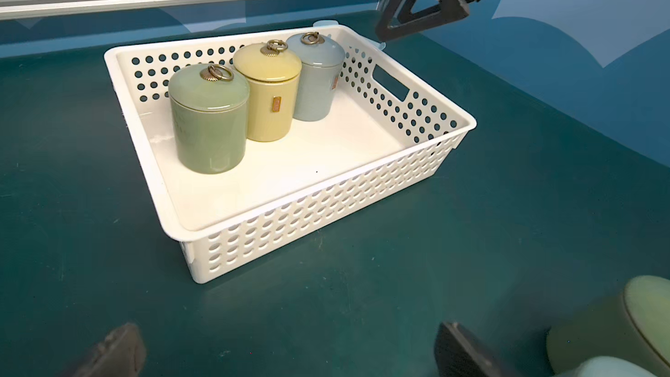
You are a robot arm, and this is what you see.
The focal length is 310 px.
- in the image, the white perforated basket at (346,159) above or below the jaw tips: Above.
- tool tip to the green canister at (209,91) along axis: 22 cm.
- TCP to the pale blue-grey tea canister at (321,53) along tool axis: 32 cm.
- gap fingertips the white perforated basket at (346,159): 29 cm.
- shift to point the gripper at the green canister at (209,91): 7 cm left, 1 cm up.
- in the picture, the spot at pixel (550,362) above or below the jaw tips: Below.
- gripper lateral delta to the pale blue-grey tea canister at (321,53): 4 cm right.
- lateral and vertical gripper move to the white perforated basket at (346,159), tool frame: 7 cm right, 9 cm down.
